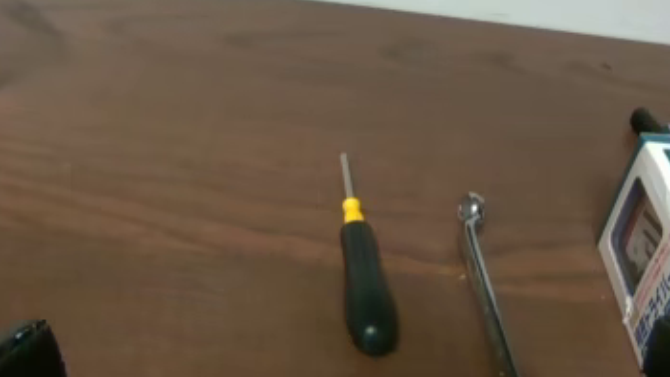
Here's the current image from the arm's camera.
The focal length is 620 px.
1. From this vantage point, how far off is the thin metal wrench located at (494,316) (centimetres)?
31.4 cm
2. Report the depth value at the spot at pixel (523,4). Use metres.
0.587 m
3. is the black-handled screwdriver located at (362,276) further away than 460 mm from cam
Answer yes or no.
no
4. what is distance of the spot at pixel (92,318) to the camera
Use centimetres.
29.7 cm
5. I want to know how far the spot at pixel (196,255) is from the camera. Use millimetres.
333 mm
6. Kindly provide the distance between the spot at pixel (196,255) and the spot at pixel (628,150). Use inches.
12.3 in
